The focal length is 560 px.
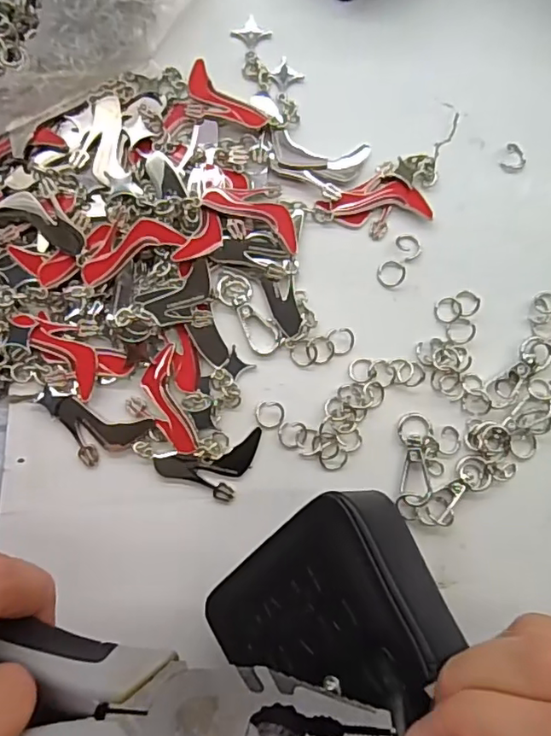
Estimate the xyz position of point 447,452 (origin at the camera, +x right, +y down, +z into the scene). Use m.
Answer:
(0.076, 0.037, 0.250)

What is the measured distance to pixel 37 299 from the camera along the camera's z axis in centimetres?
24.1

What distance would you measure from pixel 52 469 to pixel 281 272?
0.130m

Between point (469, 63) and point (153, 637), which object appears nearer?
point (153, 637)

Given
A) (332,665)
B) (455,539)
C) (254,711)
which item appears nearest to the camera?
(254,711)

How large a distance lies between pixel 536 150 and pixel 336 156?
0.321 ft

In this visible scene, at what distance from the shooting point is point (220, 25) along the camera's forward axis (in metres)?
0.268

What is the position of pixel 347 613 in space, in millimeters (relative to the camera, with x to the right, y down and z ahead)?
(22, 76, 174)

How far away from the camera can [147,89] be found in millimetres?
259

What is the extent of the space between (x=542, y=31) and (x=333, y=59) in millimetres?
107

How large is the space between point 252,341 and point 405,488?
0.093 metres

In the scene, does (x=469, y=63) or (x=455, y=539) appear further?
(x=469, y=63)

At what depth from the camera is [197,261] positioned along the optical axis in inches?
9.75

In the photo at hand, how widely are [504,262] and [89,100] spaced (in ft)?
0.671

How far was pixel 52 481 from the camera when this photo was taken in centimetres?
23.6

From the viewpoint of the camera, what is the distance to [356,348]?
25.3 cm

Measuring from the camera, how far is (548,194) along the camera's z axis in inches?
10.59

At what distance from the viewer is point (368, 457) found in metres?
0.247

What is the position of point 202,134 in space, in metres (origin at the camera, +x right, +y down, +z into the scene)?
(-0.033, -0.106, 0.256)

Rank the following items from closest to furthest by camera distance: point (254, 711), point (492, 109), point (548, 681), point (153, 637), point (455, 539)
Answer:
point (548, 681)
point (254, 711)
point (153, 637)
point (455, 539)
point (492, 109)

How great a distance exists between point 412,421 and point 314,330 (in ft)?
0.197

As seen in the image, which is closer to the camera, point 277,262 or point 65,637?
point 65,637

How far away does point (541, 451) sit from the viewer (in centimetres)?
25.3
